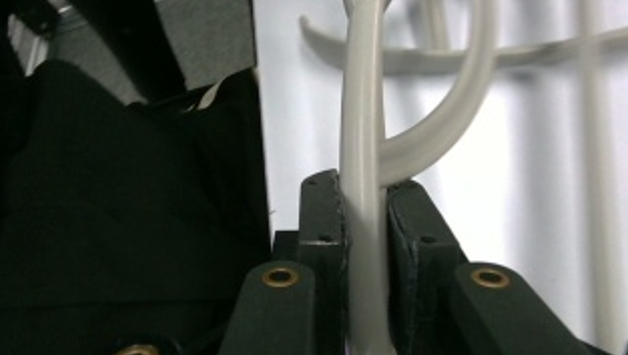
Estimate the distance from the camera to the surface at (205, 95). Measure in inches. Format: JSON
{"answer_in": 16.1}
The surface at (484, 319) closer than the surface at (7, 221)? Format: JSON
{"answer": true}
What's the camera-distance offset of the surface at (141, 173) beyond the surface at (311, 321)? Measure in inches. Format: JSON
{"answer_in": 8.5}
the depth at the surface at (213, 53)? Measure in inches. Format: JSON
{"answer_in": 44.9}
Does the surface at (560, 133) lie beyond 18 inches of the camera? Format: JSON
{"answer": false}
